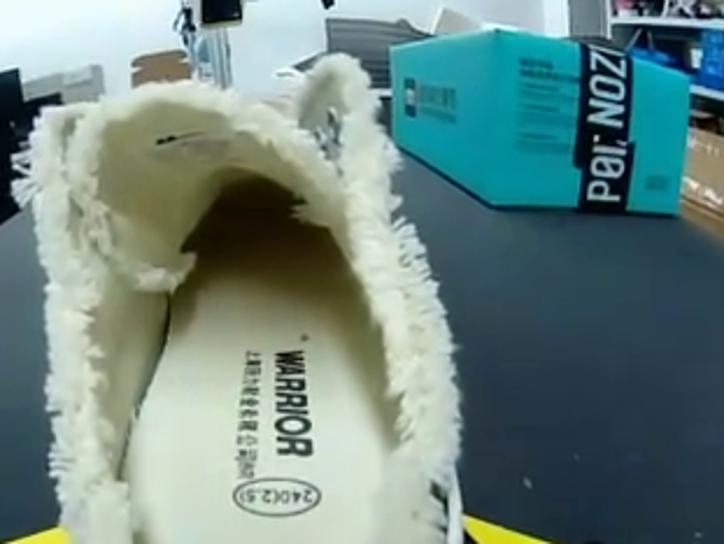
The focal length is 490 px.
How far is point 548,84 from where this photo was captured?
352 millimetres

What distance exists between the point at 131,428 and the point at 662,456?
16.3 cm

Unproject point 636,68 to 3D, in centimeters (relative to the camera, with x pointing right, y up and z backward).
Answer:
(24.8, 18.4, -35.8)

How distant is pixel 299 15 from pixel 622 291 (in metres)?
2.978

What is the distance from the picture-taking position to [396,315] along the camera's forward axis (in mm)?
88

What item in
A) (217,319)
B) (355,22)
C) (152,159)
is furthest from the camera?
(355,22)

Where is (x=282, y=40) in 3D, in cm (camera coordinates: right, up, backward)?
(-42.7, 144.4, -276.4)

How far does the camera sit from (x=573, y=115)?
14.40 inches

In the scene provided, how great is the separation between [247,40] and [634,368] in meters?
3.024

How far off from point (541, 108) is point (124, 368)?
14.30 inches

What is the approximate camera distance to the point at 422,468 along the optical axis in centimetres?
6.8

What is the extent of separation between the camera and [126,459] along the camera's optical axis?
0.084 m

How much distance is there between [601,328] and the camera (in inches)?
8.49

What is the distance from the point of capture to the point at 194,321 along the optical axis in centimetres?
12.8

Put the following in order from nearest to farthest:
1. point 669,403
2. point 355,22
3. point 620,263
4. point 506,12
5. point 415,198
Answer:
point 669,403 → point 620,263 → point 415,198 → point 355,22 → point 506,12

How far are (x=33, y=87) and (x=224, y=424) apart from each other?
3.525 metres

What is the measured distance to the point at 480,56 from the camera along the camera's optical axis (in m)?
0.370

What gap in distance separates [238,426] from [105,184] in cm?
6.3

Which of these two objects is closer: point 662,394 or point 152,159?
point 152,159

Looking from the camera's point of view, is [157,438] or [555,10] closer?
[157,438]

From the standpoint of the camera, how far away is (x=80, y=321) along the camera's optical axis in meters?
0.083

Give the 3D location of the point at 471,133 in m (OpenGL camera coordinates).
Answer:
(0.099, 0.123, -0.415)

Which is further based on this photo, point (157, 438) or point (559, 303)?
point (559, 303)
